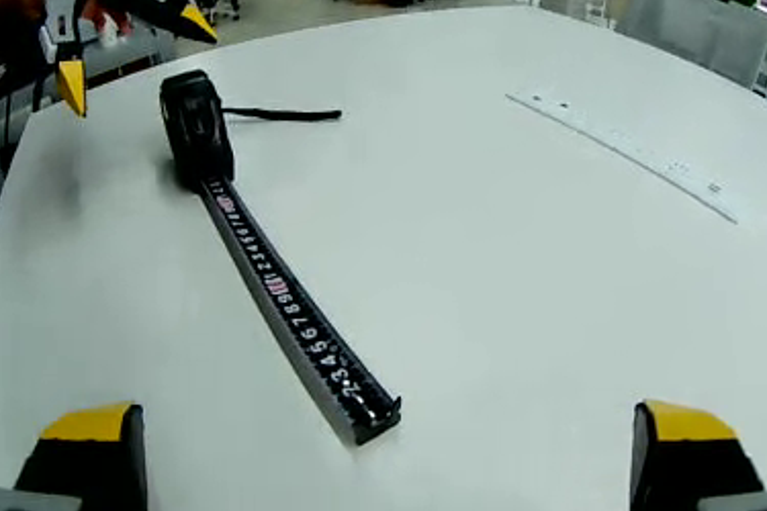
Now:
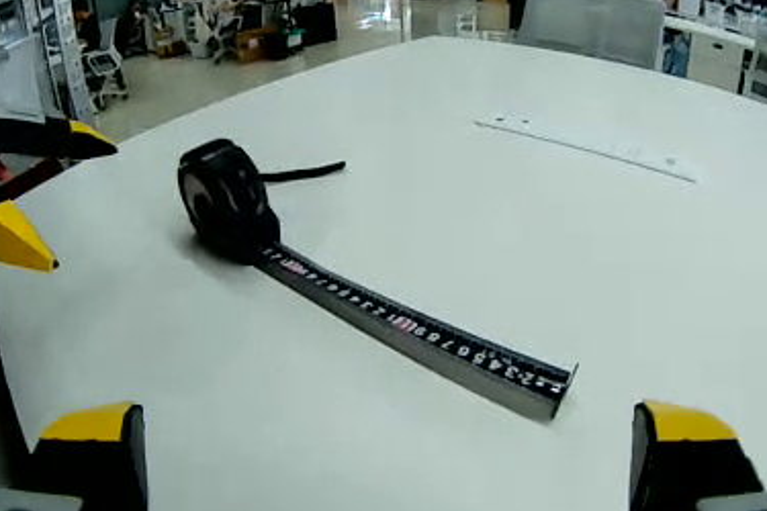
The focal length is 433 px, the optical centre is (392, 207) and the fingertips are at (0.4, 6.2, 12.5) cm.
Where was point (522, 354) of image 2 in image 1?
[362, 360]
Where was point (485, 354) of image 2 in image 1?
[327, 345]
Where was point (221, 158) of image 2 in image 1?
[190, 87]
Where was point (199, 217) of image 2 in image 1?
[170, 140]
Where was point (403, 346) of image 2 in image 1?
[266, 309]
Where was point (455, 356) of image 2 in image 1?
[297, 337]
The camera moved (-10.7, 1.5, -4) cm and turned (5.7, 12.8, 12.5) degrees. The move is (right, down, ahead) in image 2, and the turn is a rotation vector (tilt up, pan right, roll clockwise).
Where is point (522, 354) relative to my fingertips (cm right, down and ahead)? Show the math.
In image 1: (362, 360)
Lens distortion: small
With the camera's turn undone = (362, 360) rotated by (-5.7, -12.8, -12.5) degrees = (301, 431)
Parallax in x = 301 − 522 = -221 px
Pixels from centre = 301 − 392 = -91 px
Depth = (focal length × move right − pixels from centre × move ahead) ÷ parallax = (433 × (-10.7) − (-91) × (-4)) ÷ (-221) = (-4633.1 − 364) ÷ (-221) = -4997.1 ÷ (-221) = 22.6 cm
Right of the camera ≈ 7.3 cm
Down from the camera ≈ 8.3 cm
Offset = (right, down, depth) − fingertips = (7.3, 8.3, 22.6) − (0.4, 6.2, 12.5) = (6.9, 2.1, 10.1) cm
Between the fingers? no
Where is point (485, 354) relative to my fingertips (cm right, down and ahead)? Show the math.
In image 1: (327, 345)
Lens distortion: small
With the camera's turn undone = (327, 345) rotated by (-5.7, -12.8, -12.5) degrees = (259, 426)
Parallax in x = 259 − 485 = -226 px
Pixels from centre = 259 − 392 = -133 px
Depth = (focal length × move right − pixels from centre × move ahead) ÷ parallax = (433 × (-10.7) − (-133) × (-4)) ÷ (-226) = (-4633.1 − 532) ÷ (-226) = -5165.1 ÷ (-226) = 22.9 cm
Right of the camera ≈ 5.2 cm
Down from the camera ≈ 8.2 cm
Offset = (right, down, depth) − fingertips = (5.2, 8.2, 22.9) − (0.4, 6.2, 12.5) = (4.8, 2.0, 10.4) cm
Between the fingers? no
